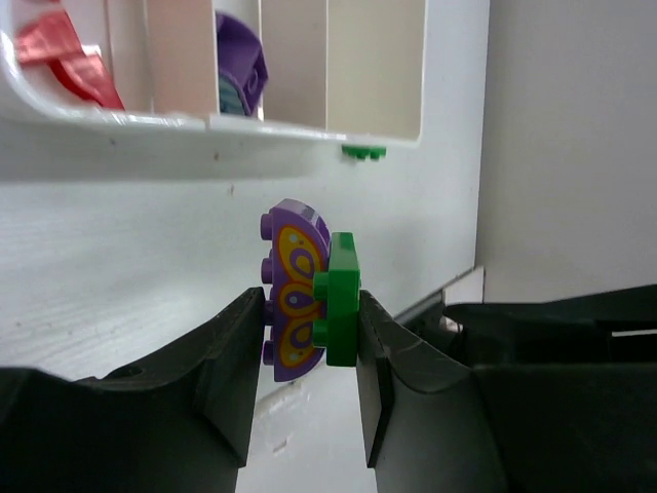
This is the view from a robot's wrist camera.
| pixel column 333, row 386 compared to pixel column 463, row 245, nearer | Pixel column 333, row 386 |
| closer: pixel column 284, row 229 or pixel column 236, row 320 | Pixel column 236, row 320 |
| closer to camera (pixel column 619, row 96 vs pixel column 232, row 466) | Pixel column 232, row 466 |
